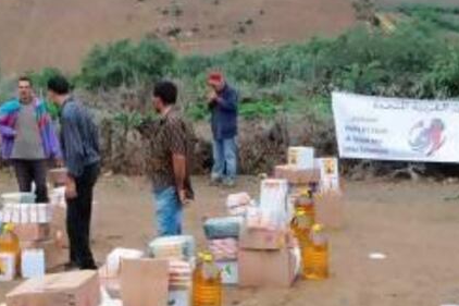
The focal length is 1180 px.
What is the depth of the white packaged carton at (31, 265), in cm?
1022.7
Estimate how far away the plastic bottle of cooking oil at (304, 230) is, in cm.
1076.6
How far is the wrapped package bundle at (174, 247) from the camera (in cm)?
870.3
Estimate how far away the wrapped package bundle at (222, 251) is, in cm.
968.8
